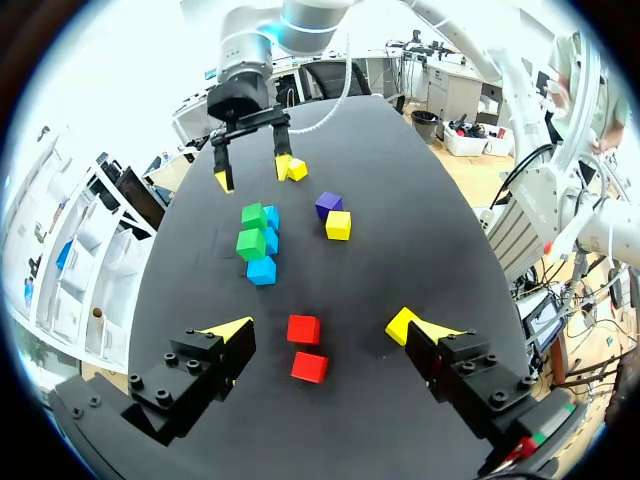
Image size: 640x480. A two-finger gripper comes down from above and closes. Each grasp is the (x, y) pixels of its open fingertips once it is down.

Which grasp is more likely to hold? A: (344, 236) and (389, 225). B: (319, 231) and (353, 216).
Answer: B

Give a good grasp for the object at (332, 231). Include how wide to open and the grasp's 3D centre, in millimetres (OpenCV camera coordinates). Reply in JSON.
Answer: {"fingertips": [[311, 212], [359, 227]], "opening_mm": 84, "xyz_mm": [8, -39, 323]}

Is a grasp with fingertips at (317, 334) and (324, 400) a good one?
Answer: No

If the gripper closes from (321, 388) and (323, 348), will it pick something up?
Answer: Yes

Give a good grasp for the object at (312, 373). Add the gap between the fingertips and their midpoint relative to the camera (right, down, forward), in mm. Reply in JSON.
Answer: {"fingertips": [[291, 361], [335, 372]], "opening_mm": 54, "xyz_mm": [-19, 140, 211]}

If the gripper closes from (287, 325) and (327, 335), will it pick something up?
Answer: Yes

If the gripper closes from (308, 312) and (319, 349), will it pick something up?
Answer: Yes

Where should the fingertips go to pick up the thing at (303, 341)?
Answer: [[285, 329], [328, 334]]

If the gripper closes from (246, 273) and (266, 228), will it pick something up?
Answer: No

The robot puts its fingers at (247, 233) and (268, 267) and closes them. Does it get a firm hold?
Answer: No

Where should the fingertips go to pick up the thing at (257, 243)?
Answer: [[239, 261], [274, 256]]

